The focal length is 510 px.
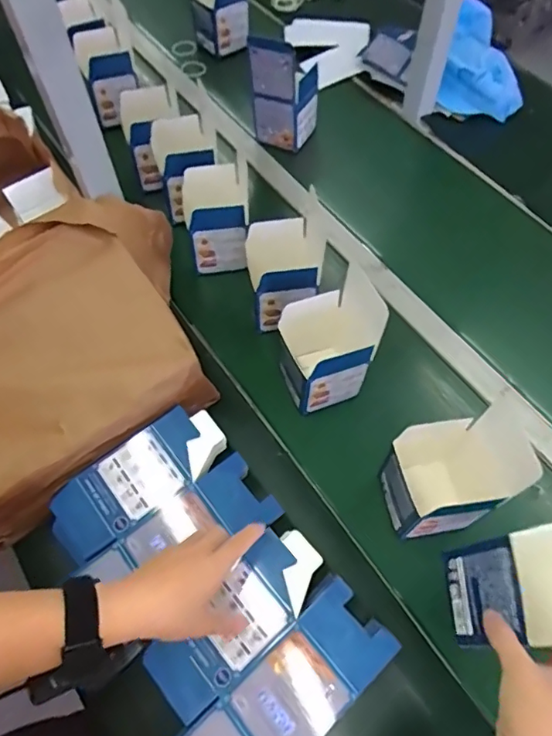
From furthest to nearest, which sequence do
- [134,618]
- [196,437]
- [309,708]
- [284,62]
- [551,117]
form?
[551,117] > [284,62] > [196,437] > [309,708] > [134,618]

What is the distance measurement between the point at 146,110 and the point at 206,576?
0.677 metres

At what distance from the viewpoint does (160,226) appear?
2.318 feet

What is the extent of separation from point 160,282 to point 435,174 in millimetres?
534

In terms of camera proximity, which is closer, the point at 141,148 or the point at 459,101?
the point at 141,148

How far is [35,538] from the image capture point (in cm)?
58.6

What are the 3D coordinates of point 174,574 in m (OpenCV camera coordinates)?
(-0.081, 0.164, 0.408)

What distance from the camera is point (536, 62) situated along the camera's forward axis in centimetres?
160.4

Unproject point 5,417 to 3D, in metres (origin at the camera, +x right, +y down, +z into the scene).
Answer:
(-0.286, 0.052, 0.544)

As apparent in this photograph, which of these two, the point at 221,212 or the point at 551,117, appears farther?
the point at 551,117

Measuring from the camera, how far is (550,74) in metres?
1.542

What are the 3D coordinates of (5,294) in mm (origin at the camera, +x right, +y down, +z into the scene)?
(-317, -87, 602)

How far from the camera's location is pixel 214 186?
0.712 meters

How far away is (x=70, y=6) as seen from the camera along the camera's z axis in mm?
870

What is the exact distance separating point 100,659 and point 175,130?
2.194 feet

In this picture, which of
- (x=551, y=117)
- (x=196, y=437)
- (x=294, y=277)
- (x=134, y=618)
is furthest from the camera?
(x=551, y=117)

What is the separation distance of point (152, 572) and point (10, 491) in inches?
7.62

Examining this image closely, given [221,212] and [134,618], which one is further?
[221,212]

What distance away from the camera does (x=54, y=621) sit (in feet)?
1.140

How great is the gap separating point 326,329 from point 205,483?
238 millimetres

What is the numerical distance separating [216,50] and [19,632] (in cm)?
102.1

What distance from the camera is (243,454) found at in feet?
2.048

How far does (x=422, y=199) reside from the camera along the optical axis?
0.934m
